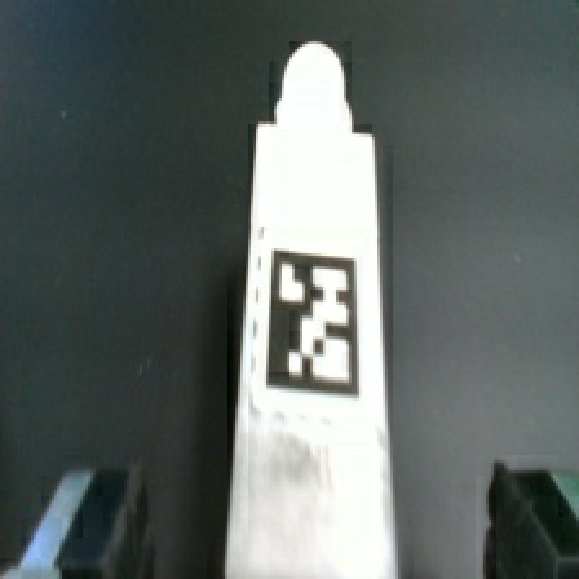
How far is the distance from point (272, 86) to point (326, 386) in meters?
0.090

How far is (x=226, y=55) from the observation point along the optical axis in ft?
0.525

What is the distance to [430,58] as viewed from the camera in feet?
0.538

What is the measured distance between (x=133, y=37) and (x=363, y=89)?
0.091 m

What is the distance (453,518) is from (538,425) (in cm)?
3.2

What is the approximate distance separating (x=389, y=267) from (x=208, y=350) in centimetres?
5.9

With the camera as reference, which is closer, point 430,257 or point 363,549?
point 363,549

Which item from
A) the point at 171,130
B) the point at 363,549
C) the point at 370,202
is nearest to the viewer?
the point at 363,549

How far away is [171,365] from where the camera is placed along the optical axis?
0.118 m

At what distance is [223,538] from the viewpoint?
104 mm

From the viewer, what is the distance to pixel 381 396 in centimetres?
8.6

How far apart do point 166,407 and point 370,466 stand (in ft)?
0.200

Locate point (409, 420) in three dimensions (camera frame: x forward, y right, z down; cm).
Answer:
(11.6, 3.3, 2.2)

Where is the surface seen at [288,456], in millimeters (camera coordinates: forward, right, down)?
(80, -1, 19)

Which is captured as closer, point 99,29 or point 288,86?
point 288,86

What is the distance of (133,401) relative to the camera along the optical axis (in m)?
0.114

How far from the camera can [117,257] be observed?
129 millimetres

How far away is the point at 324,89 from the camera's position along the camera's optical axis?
12.3cm

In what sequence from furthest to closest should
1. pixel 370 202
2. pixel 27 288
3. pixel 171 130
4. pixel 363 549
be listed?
1. pixel 171 130
2. pixel 27 288
3. pixel 370 202
4. pixel 363 549

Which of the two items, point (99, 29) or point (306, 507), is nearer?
point (306, 507)

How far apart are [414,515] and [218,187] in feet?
0.277

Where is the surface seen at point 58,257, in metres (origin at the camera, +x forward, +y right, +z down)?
(0.128, -0.073, -0.005)

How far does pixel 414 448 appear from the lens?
11.3cm
